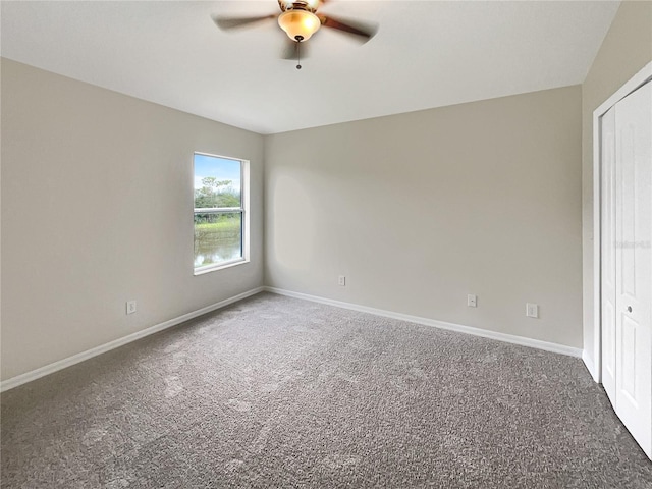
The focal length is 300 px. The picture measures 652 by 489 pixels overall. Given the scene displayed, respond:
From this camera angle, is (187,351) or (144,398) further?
(187,351)

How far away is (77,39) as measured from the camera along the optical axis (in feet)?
6.45

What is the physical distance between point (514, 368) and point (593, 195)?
1486mm

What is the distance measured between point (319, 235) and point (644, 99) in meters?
3.21

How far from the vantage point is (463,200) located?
3.19 metres

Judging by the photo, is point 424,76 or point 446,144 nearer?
point 424,76

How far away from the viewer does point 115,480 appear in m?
1.47

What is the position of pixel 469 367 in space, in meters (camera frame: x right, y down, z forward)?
(1.20, 1.03, 2.54)

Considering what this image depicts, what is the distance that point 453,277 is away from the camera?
3299 millimetres

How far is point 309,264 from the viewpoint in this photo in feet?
14.2

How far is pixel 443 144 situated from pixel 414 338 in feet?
6.80

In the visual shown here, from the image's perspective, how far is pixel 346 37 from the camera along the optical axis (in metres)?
1.93

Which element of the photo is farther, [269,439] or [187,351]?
[187,351]

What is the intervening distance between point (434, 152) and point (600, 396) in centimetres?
249

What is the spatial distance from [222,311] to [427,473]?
9.81 feet

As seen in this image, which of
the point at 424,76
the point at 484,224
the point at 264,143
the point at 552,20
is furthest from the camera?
the point at 264,143

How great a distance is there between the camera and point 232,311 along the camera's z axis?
3861mm

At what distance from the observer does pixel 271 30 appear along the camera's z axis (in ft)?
6.18

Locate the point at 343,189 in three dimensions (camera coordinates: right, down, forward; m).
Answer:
(0.23, -0.71, 3.94)

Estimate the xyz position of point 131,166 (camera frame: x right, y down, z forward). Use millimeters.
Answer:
(-1898, -762, 2969)

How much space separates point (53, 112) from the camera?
2410mm

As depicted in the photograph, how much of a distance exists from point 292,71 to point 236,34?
0.61m

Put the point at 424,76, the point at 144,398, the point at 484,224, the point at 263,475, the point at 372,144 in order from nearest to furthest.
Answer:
the point at 263,475, the point at 144,398, the point at 424,76, the point at 484,224, the point at 372,144
